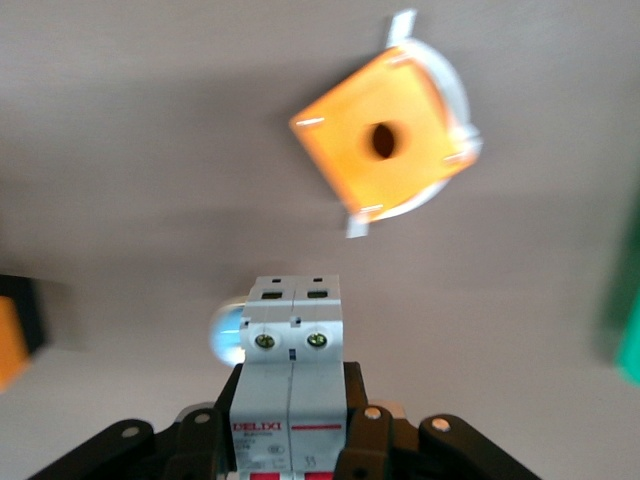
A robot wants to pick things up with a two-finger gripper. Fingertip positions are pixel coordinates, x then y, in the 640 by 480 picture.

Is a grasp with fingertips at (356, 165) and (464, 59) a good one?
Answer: No

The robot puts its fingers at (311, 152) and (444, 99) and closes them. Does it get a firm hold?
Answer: Yes

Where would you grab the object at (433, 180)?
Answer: [[324, 172], [443, 92]]

